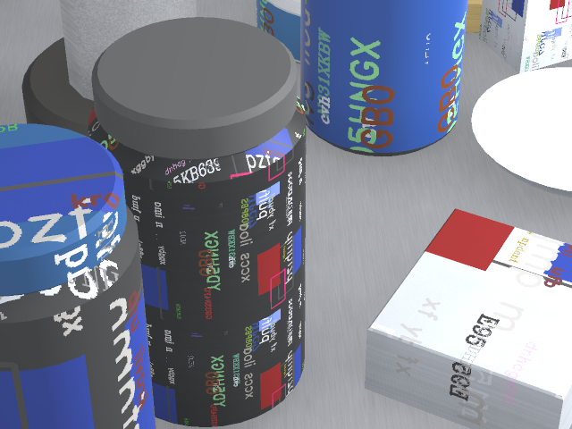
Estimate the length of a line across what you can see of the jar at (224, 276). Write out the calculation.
Actual span ≈ 14.3 cm
Edge pixels: (177, 19), (251, 419)
Apparent span = √((251 - 177)² + (419 - 19)²) = 407 px
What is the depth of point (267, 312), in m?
0.461
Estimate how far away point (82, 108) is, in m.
0.591
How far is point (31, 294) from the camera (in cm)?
34.5
